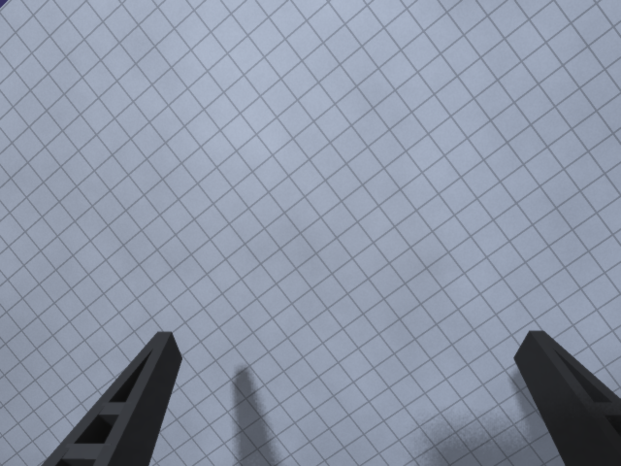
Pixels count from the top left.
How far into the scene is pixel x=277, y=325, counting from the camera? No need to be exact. 14 centimetres
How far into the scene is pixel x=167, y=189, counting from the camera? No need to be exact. 14 centimetres
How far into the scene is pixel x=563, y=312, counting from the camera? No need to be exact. 13 centimetres
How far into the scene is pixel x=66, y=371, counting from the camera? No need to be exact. 15 centimetres
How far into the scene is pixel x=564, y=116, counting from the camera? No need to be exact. 13 centimetres
